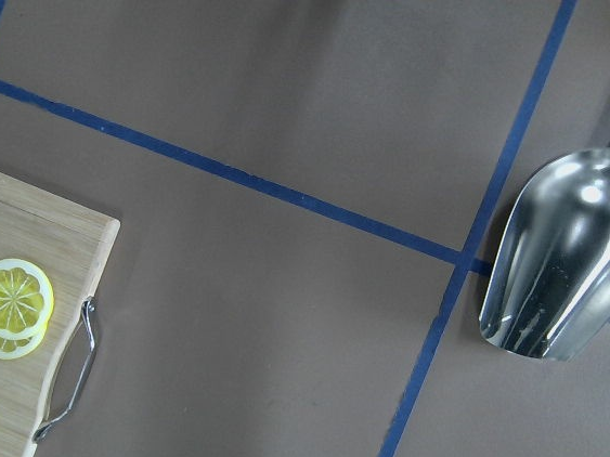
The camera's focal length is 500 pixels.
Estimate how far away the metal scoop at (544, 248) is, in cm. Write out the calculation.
Real size ≈ 13.4 cm
Edges: (544, 166), (544, 357)
Size in the image = 357 - 166 = 191 px
Distance = focal length * real size / size in the image = 500 * 13.4 / 191 = 35.1 cm
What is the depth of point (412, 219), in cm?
36.9
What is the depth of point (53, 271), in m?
0.375
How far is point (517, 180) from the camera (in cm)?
36.3
